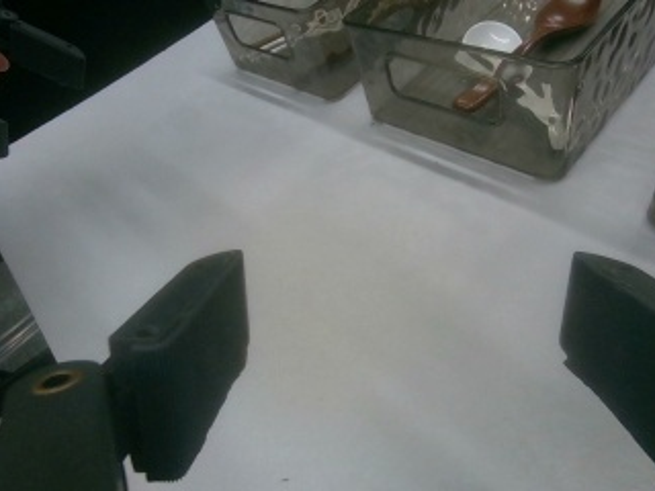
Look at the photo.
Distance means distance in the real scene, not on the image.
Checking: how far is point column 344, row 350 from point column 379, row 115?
18.2 cm
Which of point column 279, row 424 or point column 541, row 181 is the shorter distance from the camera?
point column 279, row 424
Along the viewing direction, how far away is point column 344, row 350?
22.4 cm
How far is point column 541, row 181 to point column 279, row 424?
19.7 cm
